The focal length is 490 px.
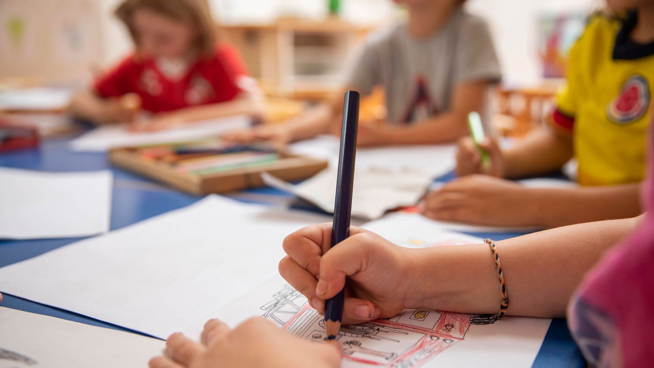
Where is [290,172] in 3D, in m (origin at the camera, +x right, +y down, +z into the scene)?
(-0.06, -0.02, 0.77)

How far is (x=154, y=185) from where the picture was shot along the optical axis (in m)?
0.76

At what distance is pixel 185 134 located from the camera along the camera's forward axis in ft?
3.76

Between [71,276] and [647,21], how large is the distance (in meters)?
0.74

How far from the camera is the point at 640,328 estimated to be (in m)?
0.20

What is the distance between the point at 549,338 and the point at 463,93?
0.86 metres

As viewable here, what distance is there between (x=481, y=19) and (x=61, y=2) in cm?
196

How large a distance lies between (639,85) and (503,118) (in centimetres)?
212

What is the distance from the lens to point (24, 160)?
942mm

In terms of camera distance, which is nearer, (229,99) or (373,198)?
(373,198)

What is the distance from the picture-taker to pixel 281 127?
111 cm

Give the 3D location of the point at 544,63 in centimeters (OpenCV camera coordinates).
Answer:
(130, -72, 291)

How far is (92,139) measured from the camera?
1143 mm

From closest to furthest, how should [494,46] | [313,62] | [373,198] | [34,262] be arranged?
1. [34,262]
2. [373,198]
3. [494,46]
4. [313,62]

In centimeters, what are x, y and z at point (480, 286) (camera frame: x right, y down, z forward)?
(11, 8, 36)

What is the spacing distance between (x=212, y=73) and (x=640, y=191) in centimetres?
130

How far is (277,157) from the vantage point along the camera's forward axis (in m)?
0.85

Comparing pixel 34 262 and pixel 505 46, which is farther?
pixel 505 46

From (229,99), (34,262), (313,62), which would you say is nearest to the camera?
(34,262)

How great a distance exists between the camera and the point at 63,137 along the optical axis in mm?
1187

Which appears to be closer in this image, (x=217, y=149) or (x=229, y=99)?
(x=217, y=149)

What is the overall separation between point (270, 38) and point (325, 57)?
0.39 meters

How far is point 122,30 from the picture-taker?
8.58 feet
